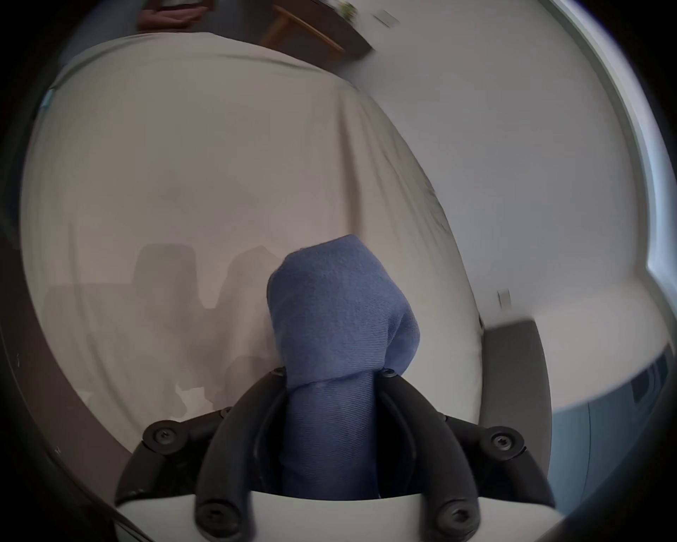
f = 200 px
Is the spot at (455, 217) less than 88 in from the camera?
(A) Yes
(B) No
A

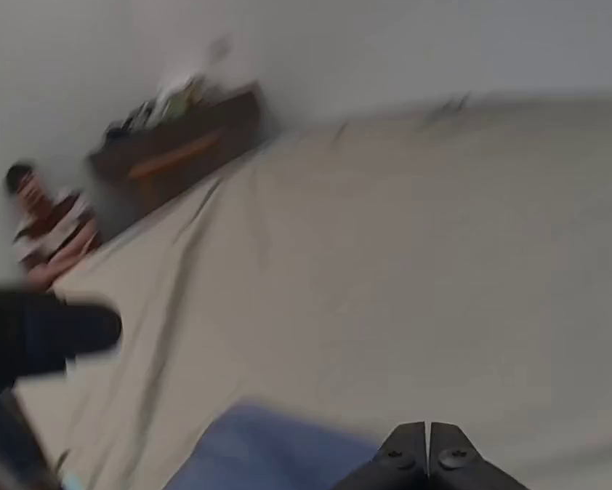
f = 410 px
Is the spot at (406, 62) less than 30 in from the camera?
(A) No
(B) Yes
A

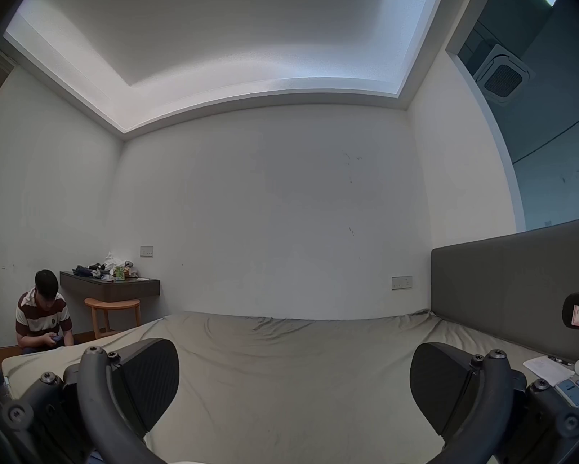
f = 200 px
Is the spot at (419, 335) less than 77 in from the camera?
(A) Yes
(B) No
A

